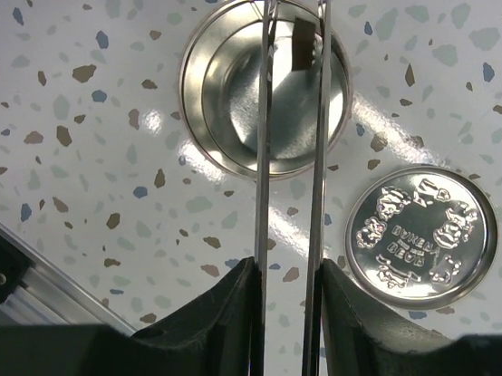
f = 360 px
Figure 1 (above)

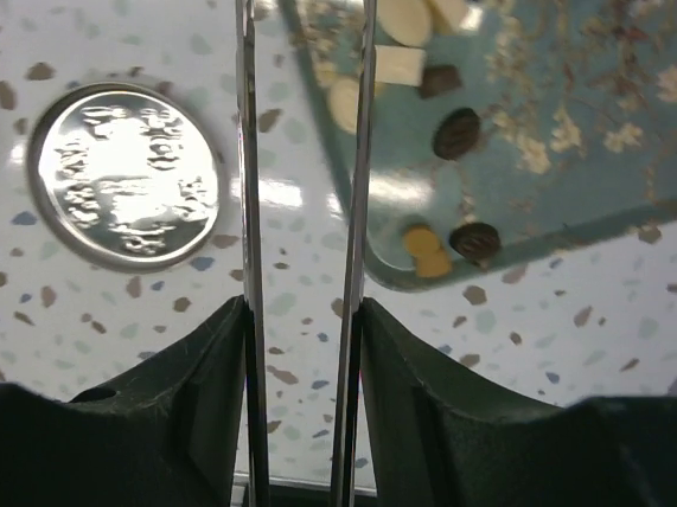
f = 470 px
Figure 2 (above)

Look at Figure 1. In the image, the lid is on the right.
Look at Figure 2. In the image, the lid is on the left.
